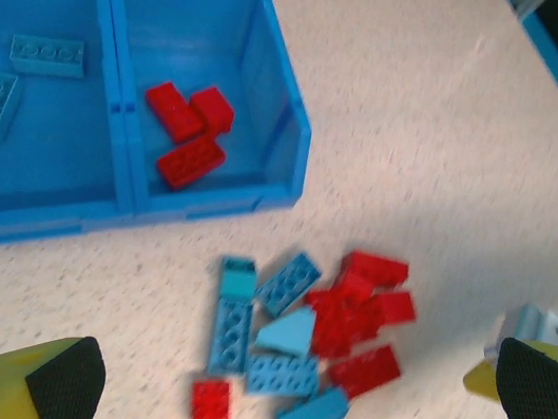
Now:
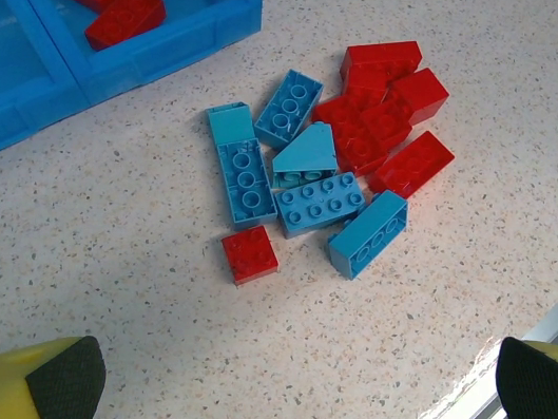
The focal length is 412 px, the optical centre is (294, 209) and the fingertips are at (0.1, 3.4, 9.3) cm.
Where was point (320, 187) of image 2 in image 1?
[287, 364]
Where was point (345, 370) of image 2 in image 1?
out of view
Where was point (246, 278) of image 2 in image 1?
out of view
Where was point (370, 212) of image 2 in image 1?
[318, 406]
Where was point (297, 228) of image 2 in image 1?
[257, 393]
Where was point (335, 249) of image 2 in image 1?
out of view
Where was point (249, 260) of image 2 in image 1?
[208, 407]
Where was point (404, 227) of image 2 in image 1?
out of view
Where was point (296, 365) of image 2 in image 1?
out of view
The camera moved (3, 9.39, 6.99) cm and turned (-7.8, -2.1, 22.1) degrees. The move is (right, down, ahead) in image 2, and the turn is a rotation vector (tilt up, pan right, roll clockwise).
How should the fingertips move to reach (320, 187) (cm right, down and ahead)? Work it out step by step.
In image 1: (287, 364)
Lens distortion: small
Corrected for the turn = (287, 364) rotated by (7.8, 2.1, -22.1) degrees = (348, 293)
Parallax in y = 293 - 187 = 106 px
Pixels from centre = 293 - 209 = 84 px
Depth = (focal length * move down - pixels from centre * move ahead) / parallax = (412 * 9.39 - 84 * 6.99) / 106 = (3868.68 - 587.16) / 106 = 3281.52 / 106 = 31.0 cm
Right of the camera = (x - centre x) * depth / focal length = (320 - 294) * 31.0 / 412 = 2.0 cm
Down from the camera = (y - centre y) * depth / focal length = (187 - 209) * 31.0 / 412 = -1.7 cm
Offset = (right, down, depth) - fingertips = (2.0, -1.7, 31.0) - (0.1, 3.4, 9.3) = (1.9, -5.1, 21.7) cm
Between the fingers? no
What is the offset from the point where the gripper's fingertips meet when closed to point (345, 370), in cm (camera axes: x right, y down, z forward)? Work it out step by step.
In image 1: out of view, so can't triangulate
Depth: about 28.2 cm
Right of the camera = (x - centre x) * depth / focal length = (345 - 294) * 28.2 / 412 = 3.5 cm
Down from the camera = (y - centre y) * depth / focal length = (370 - 209) * 28.2 / 412 = 11.0 cm
Offset = (right, down, depth) - fingertips = (3.5, 11.0, 28.2) - (0.1, 3.4, 9.3) = (3.4, 7.6, 18.9) cm
Between the fingers? no
